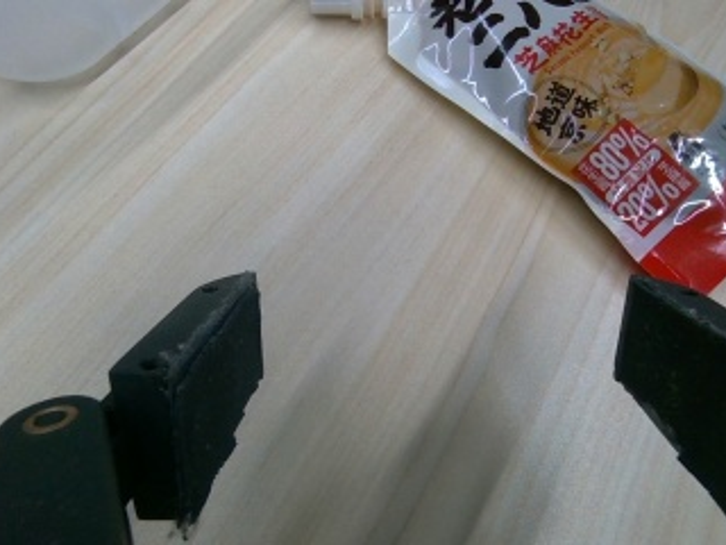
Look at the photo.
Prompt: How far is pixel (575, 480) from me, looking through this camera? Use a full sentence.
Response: Pixel (575, 480) appears at a camera distance of 0.121 meters.

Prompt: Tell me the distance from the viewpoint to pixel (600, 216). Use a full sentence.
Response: In this image, the depth of pixel (600, 216) is roughly 0.144 meters.

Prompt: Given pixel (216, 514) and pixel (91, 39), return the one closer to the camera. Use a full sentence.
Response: Looking at pixel (216, 514) and pixel (91, 39), the camera sits closer to pixel (216, 514).

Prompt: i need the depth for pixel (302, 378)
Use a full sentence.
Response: The depth of pixel (302, 378) is 0.129 meters.

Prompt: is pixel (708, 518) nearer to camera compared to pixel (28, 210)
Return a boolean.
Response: True

